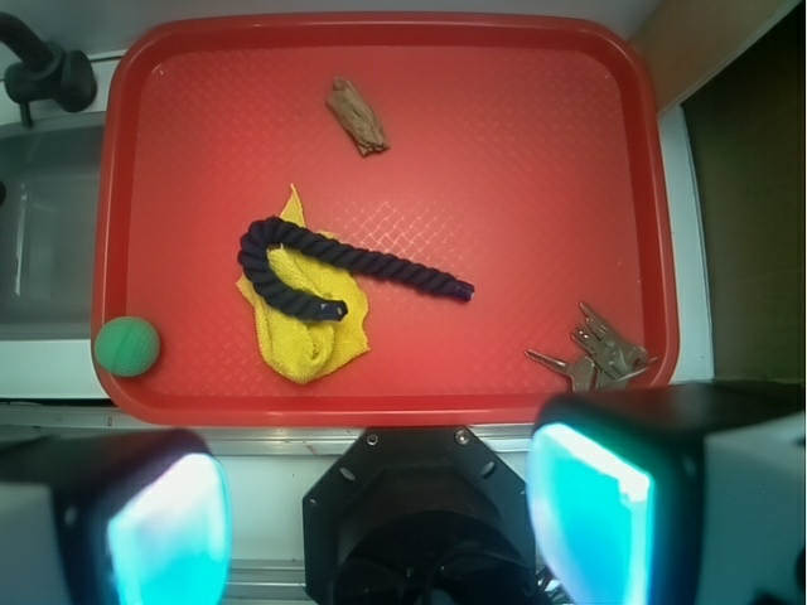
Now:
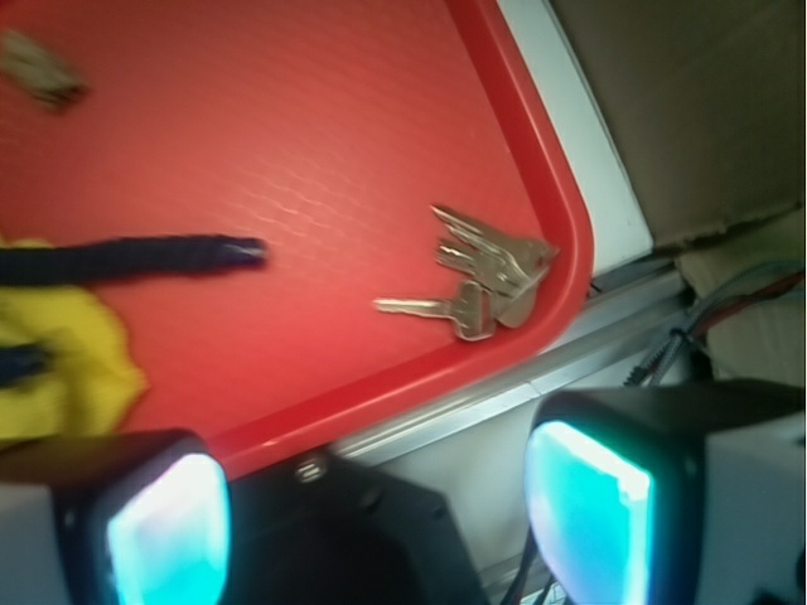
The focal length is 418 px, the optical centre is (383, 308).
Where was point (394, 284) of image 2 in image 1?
[540, 341]
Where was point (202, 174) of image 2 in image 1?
[446, 231]
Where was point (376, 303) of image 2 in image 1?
[526, 350]
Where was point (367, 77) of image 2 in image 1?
[566, 205]
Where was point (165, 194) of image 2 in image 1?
[420, 235]
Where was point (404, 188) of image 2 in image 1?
[567, 284]
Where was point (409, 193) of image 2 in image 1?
[569, 288]
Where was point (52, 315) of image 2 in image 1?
[330, 285]
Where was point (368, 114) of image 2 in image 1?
[560, 229]
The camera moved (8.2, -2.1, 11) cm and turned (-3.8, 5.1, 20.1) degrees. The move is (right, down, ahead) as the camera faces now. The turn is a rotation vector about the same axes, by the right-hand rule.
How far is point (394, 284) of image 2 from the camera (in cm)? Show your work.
Match in image 1: (540, 341)
Lens distortion: small
With the camera's turn undone = (540, 341) rotated by (3.8, -5.1, -20.1) degrees = (497, 265)
Shift in x = 497 − 394 = 103 px
Pixels from centre = 497 − 383 = 114 px
Depth = (focal length × move right − pixels from centre × move ahead) / shift = (418 × 8.2 − 114 × 11) / 103 = (3427.6 − 1254) / 103 = 2173.6 / 103 = 21.1 cm
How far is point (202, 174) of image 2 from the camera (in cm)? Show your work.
Match in image 1: (446, 231)
Lens distortion: small
With the camera's turn undone = (446, 231) rotated by (3.8, -5.1, -20.1) degrees = (374, 192)
Shift in x = 374 − 202 = 172 px
Pixels from centre = 374 − 383 = -9 px
Depth = (focal length × move right − pixels from centre × move ahead) / shift = (418 × 8.2 − (-9) × 11) / 172 = (3427.6 − (-99)) / 172 = 3526.6 / 172 = 20.5 cm
